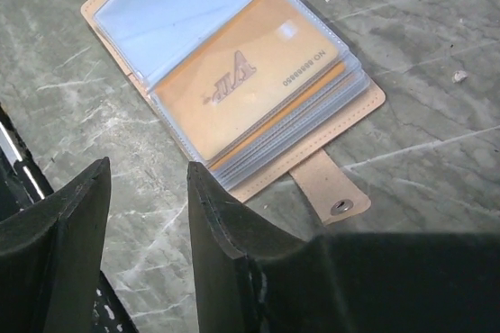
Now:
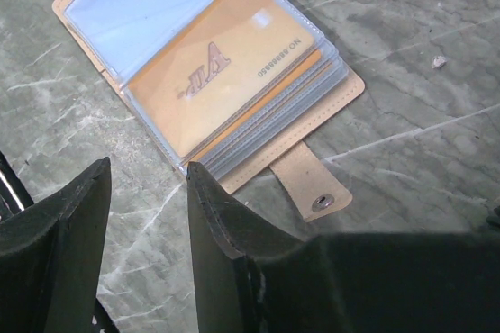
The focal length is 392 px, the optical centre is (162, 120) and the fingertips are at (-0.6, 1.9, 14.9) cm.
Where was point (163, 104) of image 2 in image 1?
[189, 109]
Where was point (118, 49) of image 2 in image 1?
[145, 53]
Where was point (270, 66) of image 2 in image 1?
[295, 75]
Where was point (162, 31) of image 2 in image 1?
[189, 39]
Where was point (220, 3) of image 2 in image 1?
[247, 13]
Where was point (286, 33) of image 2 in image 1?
[312, 45]
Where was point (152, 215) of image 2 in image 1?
[173, 215]
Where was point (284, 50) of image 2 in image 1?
[309, 61]
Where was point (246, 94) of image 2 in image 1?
[271, 101]
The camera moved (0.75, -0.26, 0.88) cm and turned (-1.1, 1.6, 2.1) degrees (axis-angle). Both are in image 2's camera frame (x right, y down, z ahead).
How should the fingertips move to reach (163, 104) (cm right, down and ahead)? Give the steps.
In image 1: (189, 109)
Lens distortion: small
With the camera's turn undone = (189, 109) rotated by (1.1, -1.6, -2.1) degrees = (177, 101)
Parallax in x = 177 - 163 = 14 px
Pixels from centre = 177 - 162 = 15 px
Depth = (focal length * move right - pixels from centre * move ahead) / parallax = (392 * 0.75 - 15 * 0.88) / 14 = (294 - 13.2) / 14 = 280.8 / 14 = 20.1 cm
Right of the camera = (x - centre x) * depth / focal length = (163 - 162) * 20.1 / 392 = 0.1 cm
Down from the camera = (y - centre y) * depth / focal length = (104 - 120) * 20.1 / 392 = -0.8 cm
Offset = (right, down, depth) - fingertips = (0.1, -0.8, 20.1) - (-0.6, 1.9, 14.9) = (0.7, -2.7, 5.2) cm
Would the fingertips close on that exact spot? no
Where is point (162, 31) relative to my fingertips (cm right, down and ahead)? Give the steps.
In image 1: (189, 39)
Lens distortion: small
With the camera's turn undone = (189, 39) rotated by (1.1, -1.6, -2.1) degrees = (175, 31)
Parallax in x = 175 - 162 = 13 px
Pixels from centre = 175 - 162 = 13 px
Depth = (focal length * move right - pixels from centre * move ahead) / parallax = (392 * 0.75 - 13 * 0.88) / 13 = (294 - 11.44) / 13 = 282.56 / 13 = 21.7 cm
Right of the camera = (x - centre x) * depth / focal length = (162 - 162) * 21.7 / 392 = 0.0 cm
Down from the camera = (y - centre y) * depth / focal length = (31 - 120) * 21.7 / 392 = -4.9 cm
Offset = (right, down, depth) - fingertips = (0.0, -4.9, 21.7) - (-0.6, 1.9, 14.9) = (0.6, -6.8, 6.8) cm
Would the fingertips close on that exact spot? no
